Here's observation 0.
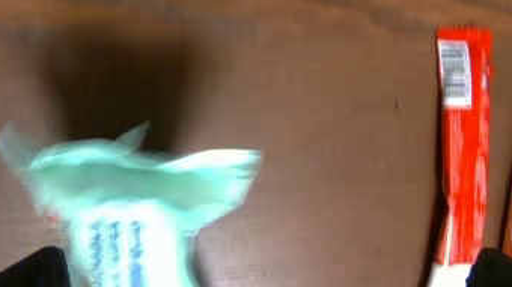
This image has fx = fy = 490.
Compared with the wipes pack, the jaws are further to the right in the image.
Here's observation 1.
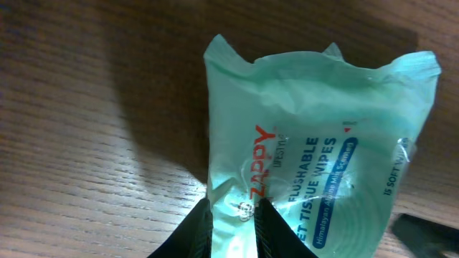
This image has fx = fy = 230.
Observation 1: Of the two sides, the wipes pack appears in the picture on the right.
